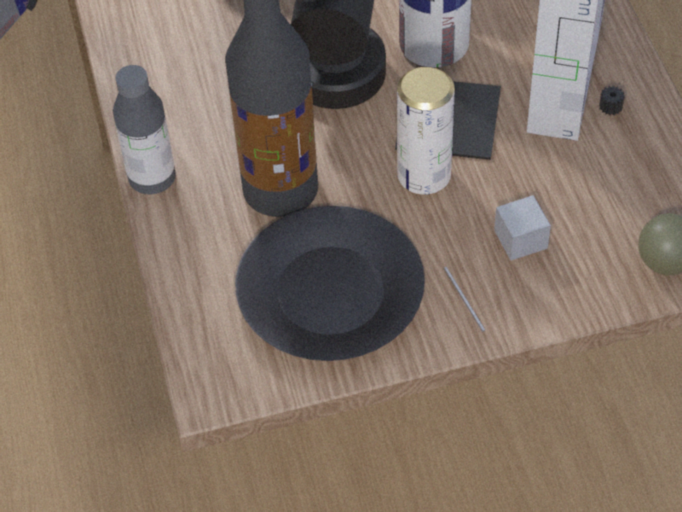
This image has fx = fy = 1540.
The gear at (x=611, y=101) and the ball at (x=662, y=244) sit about 0.7 ft from each other.
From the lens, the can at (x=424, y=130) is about 4.7 ft away.
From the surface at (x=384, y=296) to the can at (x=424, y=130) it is 0.5 ft.
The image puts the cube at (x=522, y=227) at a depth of 4.7 ft.
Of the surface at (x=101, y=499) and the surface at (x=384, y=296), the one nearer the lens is the surface at (x=384, y=296).
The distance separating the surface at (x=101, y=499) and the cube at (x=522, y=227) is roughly 3.2 ft.
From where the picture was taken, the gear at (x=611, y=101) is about 5.1 ft away.
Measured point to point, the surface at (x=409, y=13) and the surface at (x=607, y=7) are 0.8 ft apart.
